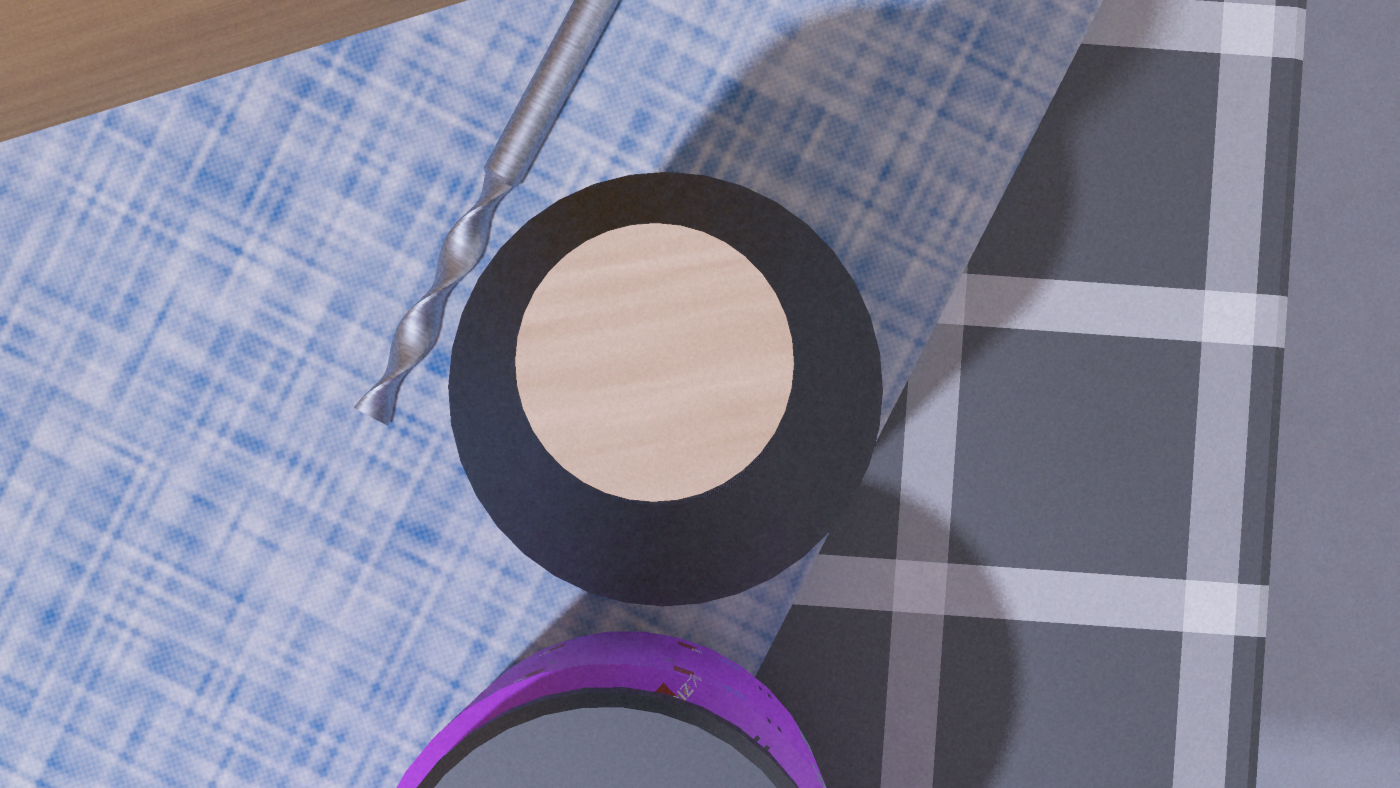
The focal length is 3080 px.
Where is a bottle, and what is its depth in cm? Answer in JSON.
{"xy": [665, 389], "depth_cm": 33.1}
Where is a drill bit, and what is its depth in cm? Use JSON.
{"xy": [495, 185], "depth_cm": 55.8}
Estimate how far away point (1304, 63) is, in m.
1.503
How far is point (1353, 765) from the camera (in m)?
1.494
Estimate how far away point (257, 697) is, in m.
0.561
